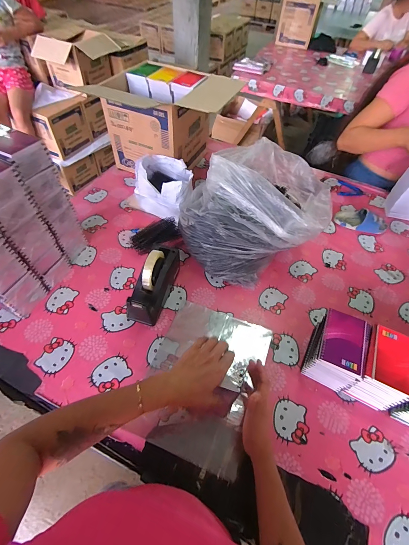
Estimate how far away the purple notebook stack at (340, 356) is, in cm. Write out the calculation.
Edges: (353, 316), (329, 388)
True size ≈ 17.4 cm
Apparent size = √((353 - 329)² + (388 - 316)²) = 76 px
Focal length ≈ 260 px
Distance from the camera = focal length · true size / apparent size = 260 · 17.4 / 76 = 59.5 cm
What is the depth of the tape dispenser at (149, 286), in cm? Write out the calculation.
Edges: (170, 247), (136, 322)
True size ≈ 21.7 cm
Apparent size = √((170 - 136)² + (322 - 247)²) = 82 px
Distance from the camera = focal length · true size / apparent size = 260 · 21.7 / 82 = 68.8 cm
